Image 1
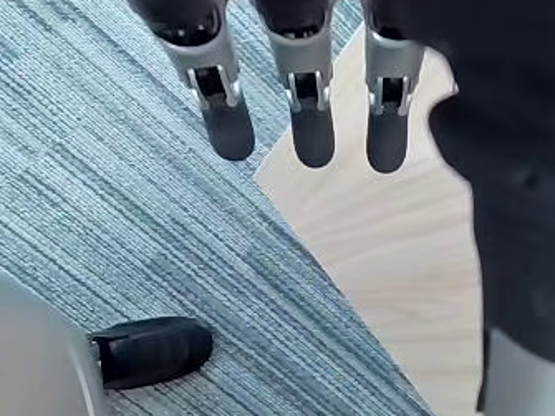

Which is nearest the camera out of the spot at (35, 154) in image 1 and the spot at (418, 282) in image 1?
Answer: the spot at (418, 282) in image 1
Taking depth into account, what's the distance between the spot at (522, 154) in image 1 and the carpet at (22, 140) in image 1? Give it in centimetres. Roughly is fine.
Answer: 63 centimetres
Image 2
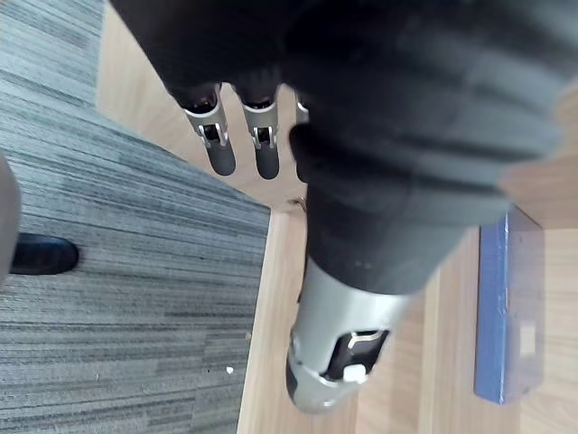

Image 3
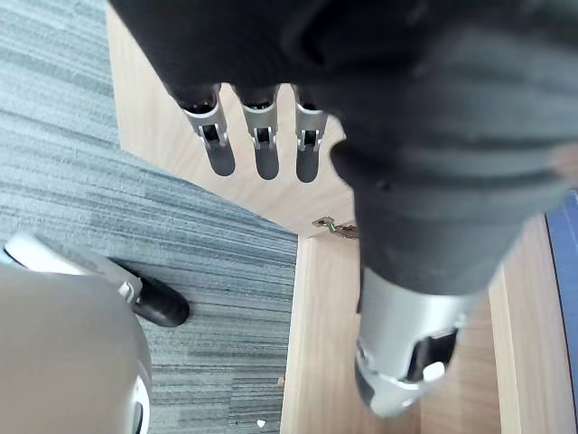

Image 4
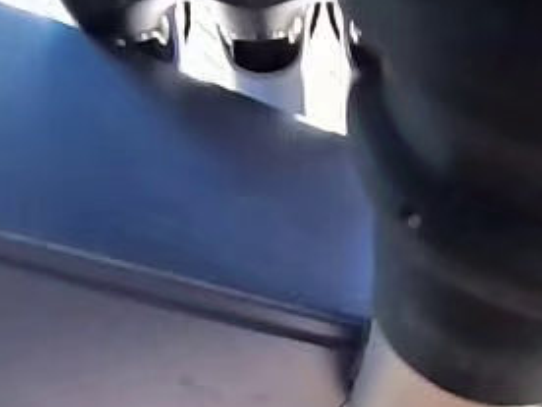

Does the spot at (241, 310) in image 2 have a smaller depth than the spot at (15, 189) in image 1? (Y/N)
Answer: N
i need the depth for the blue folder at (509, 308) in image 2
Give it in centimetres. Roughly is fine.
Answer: 41 centimetres
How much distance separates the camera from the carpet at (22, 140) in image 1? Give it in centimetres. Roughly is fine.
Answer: 60 centimetres
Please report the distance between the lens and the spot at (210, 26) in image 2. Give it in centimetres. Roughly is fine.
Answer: 5 centimetres
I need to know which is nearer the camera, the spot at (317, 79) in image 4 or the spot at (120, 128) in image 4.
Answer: the spot at (120, 128) in image 4
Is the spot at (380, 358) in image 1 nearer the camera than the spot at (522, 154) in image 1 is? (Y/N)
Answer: N
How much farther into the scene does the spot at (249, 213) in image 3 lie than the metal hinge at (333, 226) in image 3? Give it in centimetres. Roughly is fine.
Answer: 11 centimetres
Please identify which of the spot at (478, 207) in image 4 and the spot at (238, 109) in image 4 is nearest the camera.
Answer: the spot at (478, 207) in image 4
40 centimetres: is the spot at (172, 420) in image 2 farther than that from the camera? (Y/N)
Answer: Y
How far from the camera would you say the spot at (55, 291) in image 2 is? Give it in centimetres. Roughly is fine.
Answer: 48 centimetres
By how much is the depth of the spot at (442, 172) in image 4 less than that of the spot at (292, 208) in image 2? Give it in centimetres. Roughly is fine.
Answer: 60 centimetres
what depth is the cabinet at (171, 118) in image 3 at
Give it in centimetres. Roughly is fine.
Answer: 39 centimetres
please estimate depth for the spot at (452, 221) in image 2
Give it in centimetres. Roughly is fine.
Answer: 5 centimetres
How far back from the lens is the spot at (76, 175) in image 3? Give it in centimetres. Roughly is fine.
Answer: 53 centimetres
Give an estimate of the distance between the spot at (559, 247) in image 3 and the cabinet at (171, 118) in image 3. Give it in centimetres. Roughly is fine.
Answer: 55 centimetres
